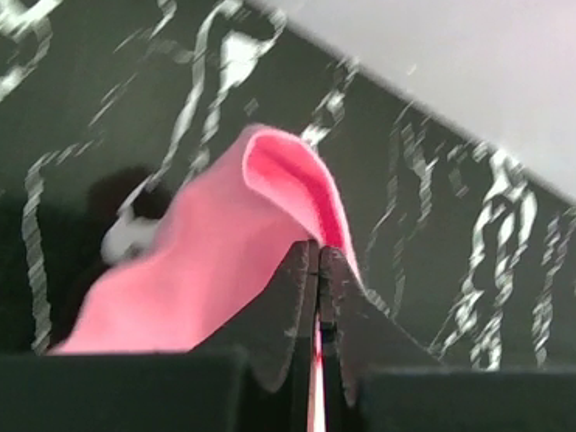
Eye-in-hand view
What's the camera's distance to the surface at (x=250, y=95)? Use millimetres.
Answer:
About 226 millimetres
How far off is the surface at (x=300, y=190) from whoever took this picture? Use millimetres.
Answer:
About 169 millimetres
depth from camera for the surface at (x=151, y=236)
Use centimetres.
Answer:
About 20.4 centimetres
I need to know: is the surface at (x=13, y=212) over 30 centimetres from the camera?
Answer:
No
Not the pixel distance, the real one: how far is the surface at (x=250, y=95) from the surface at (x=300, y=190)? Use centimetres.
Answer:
About 7.1 centimetres
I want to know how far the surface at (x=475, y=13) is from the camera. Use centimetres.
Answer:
About 19.8 centimetres
